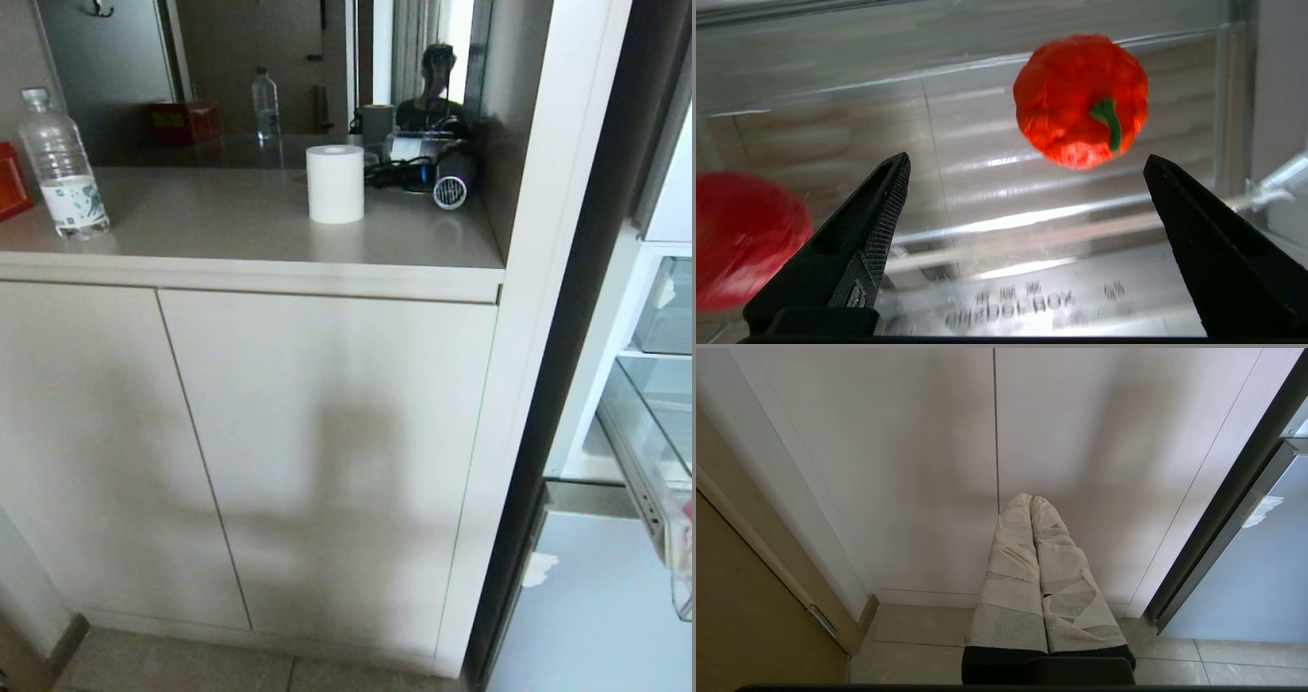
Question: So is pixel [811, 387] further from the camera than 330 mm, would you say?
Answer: Yes

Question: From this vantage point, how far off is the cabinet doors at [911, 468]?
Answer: 741 mm or so.

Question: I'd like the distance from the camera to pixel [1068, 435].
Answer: Close to 661 mm.

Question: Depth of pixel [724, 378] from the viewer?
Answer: Around 555 mm.

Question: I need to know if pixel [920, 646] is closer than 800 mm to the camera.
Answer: No

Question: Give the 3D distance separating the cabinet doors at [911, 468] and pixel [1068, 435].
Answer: Roughly 360 mm in a straight line.

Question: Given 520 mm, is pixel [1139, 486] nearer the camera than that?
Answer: No

